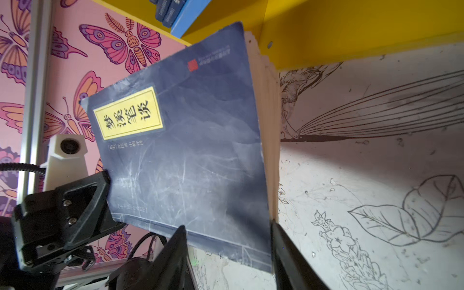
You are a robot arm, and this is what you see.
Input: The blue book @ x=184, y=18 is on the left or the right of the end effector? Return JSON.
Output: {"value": "left"}
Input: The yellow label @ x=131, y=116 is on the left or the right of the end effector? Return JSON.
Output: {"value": "left"}
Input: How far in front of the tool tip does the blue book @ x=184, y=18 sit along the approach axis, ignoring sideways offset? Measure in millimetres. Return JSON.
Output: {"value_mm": 136}
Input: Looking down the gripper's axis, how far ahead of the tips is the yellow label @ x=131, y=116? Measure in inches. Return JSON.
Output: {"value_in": 3.0}
